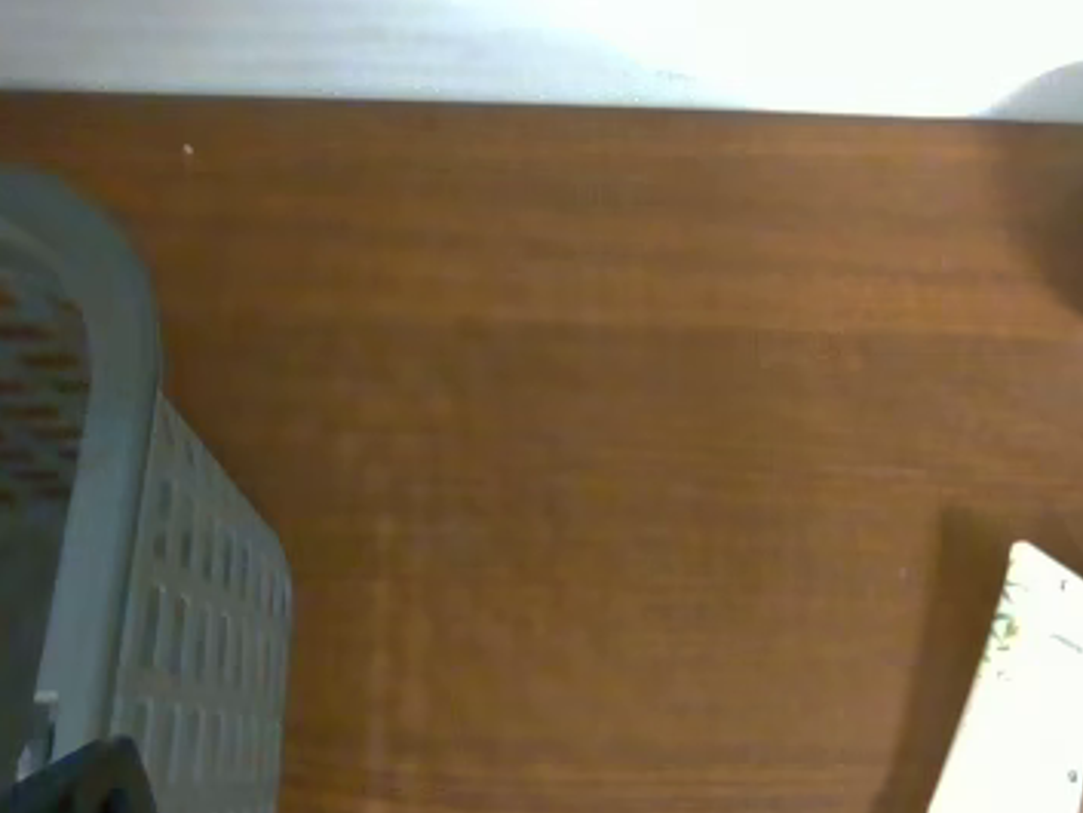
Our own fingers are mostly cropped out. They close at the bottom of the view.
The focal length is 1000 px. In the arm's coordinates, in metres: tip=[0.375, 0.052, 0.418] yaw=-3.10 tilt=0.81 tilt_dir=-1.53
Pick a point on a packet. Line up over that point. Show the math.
Packet: at (1020, 756)
Going straight down, the gripper lands at: (645, 799)
Gap right in the image ≈ 0.179 m
Gap up in the image ≈ 0.020 m
Image right, in the arm's axes = (cos(yaw), sin(yaw)) = (cos(-3.10), sin(-3.10)) = (-0.999, -0.042)
Image up, in the arm's axes = (-sin(yaw), cos(yaw)) = (0.042, -0.999)
Move = gap right × image right + gap up × image up = 0.179 × (-0.999, -0.042) + 0.020 × (0.042, -0.999) = (-0.178, -0.027) m
New position = tip + move = (0.375, 0.052) + (-0.178, -0.027) = (0.197, 0.025) m
Length of the move = √((-0.178)² + (-0.027)²) = 0.180 m
Lined up to begin with (within 0.02 m)? 0.180 ≥ 0.02, so no
